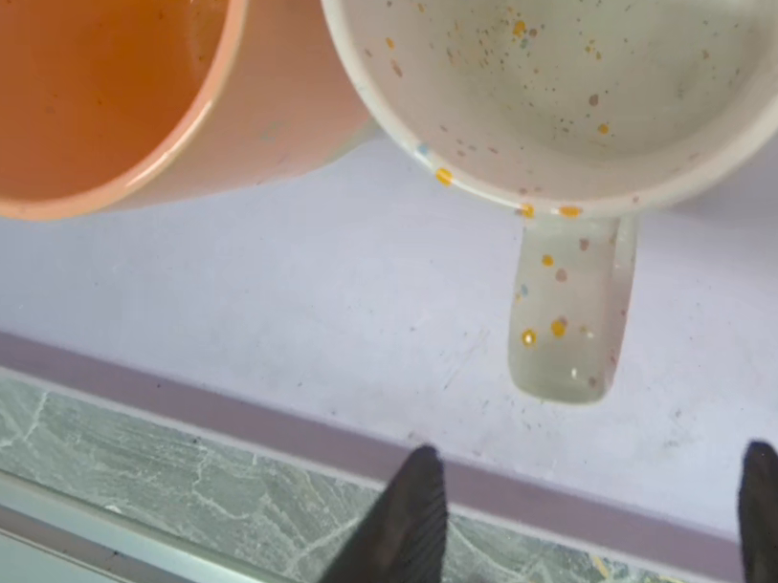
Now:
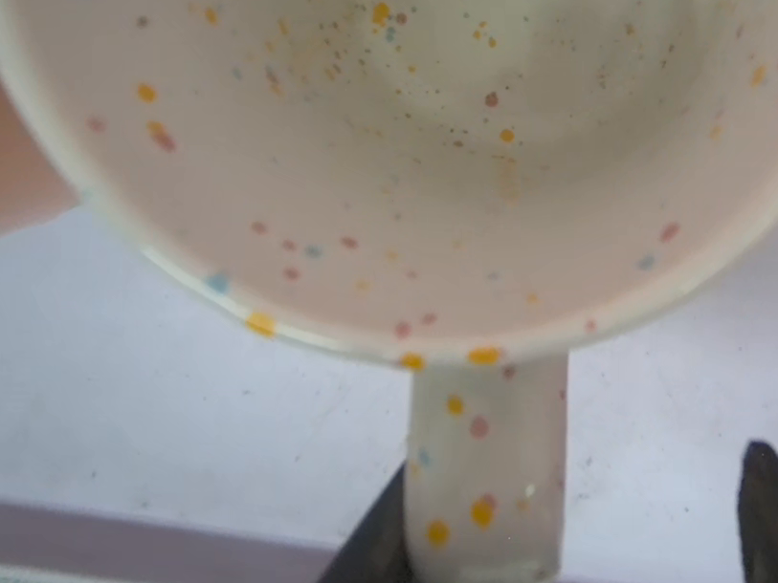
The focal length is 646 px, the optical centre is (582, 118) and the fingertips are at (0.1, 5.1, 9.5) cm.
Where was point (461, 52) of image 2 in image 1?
[574, 61]
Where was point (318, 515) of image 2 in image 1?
[458, 435]
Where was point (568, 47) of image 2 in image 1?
[656, 64]
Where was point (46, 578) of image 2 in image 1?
[261, 454]
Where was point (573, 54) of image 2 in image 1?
[659, 71]
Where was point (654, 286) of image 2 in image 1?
[677, 181]
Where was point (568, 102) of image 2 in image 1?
[653, 107]
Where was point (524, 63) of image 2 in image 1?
[621, 74]
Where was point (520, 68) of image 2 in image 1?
[617, 77]
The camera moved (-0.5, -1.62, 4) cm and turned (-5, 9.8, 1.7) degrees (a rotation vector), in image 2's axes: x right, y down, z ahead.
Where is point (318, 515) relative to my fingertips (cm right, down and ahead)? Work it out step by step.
Same point in image 1: (458, 435)
Lens distortion: small
Without the rotation = (458, 435) rotated by (5, -9.8, -1.7) degrees = (355, 386)
Parallax in y = 386 - 515 = -129 px
Pixels from centre = 386 - 118 = 268 px
Depth = (focal length · move down - pixels from centre · move ahead) / parallax = (646 · (-1.62) - 268 · 4) / (-129) = (-1046.52 - 1072) / (-129) = -2118.52 / (-129) = 16.4 cm
Right of the camera ≈ -6.7 cm
Down from the camera ≈ 9.4 cm
Offset = (right, down, depth) - fingertips = (-6.7, 9.4, 16.4) - (0.1, 5.1, 9.5) = (-6.8, 4.3, 6.9) cm
Would the fingertips close on that exact spot? no
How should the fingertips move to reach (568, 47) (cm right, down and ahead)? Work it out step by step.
Same point in image 1: (656, 64)
Lens distortion: small
Without the rotation = (656, 64) rotated by (5, -9.8, -1.7) degrees = (543, 6)
Parallax in y = 6 - 47 = -41 px
Pixels from centre = 6 - 118 = -112 px
Depth = (focal length · move down - pixels from centre · move ahead) / parallax = (646 · (-1.62) - (-112) · 4) / (-41) = (-1046.52 - (-448)) / (-41) = -598.52 / (-41) = 14.6 cm
Right of the camera = (x - centre x) · depth / focal length = (568 - 582) · 14.6 / 646 = -0.3 cm
Down from the camera = (y - centre y) · depth / focal length = (47 - 118) · 14.6 / 646 = -1.6 cm
Offset = (right, down, depth) - fingertips = (-0.3, -1.6, 14.6) - (0.1, 5.1, 9.5) = (-0.4, -6.7, 5.1) cm
Would the fingertips close on that exact spot? no
